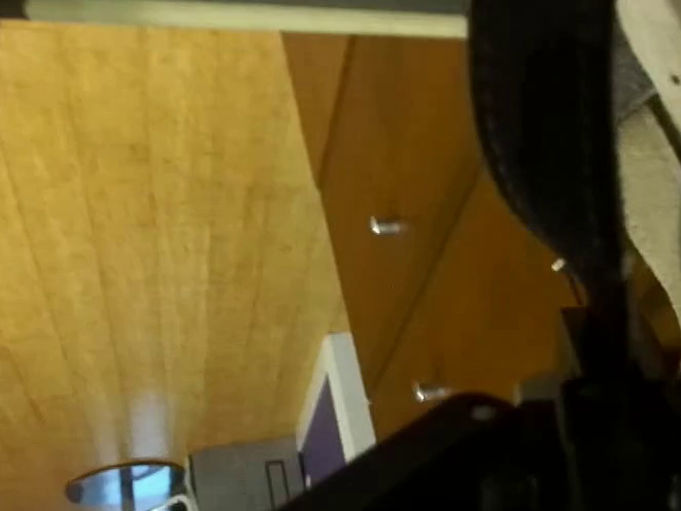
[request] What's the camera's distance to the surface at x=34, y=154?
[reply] Approximately 5.9 feet.
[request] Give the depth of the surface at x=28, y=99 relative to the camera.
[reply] Approximately 5.4 feet.
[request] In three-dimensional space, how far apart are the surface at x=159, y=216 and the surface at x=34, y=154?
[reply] Just about 1.2 feet.
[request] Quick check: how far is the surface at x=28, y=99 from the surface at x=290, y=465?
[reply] About 8.0 feet, straight-line.
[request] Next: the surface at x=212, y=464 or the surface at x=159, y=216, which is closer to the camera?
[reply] It looks like the surface at x=159, y=216 is nearer.
